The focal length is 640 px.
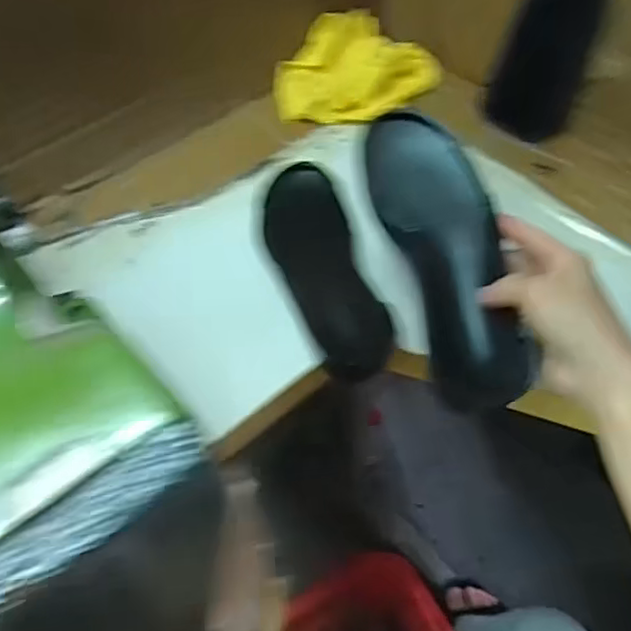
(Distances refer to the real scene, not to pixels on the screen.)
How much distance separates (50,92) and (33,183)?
3.55 inches

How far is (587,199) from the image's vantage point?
2.171ft

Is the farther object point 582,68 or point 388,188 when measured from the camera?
point 582,68

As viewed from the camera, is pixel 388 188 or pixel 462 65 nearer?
pixel 388 188

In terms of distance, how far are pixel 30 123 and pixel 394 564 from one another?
79.9cm

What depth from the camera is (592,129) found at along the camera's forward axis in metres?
0.673

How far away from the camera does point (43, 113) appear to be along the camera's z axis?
626mm

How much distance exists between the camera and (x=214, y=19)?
2.256 feet

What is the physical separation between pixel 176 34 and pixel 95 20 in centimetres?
8.6

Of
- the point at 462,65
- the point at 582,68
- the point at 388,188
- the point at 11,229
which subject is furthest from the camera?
the point at 462,65

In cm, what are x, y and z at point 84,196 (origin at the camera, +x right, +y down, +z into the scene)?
(-24.2, -12.5, 67.1)

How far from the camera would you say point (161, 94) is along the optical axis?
69.8cm

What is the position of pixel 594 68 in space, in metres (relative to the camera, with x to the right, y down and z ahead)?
(0.283, -0.251, 0.658)

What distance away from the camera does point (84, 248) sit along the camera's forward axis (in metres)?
0.611

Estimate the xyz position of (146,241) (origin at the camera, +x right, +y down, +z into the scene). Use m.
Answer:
(-0.164, -0.072, 0.621)

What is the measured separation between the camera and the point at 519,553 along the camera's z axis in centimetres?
102.5

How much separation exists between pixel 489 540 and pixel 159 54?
33.75 inches

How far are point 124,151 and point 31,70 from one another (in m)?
0.126

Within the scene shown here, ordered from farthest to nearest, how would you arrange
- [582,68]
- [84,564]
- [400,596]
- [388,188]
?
[400,596]
[582,68]
[388,188]
[84,564]

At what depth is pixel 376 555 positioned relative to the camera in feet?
3.315

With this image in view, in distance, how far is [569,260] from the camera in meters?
0.420

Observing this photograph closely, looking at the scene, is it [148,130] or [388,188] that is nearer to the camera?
[388,188]

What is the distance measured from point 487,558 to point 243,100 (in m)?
0.789
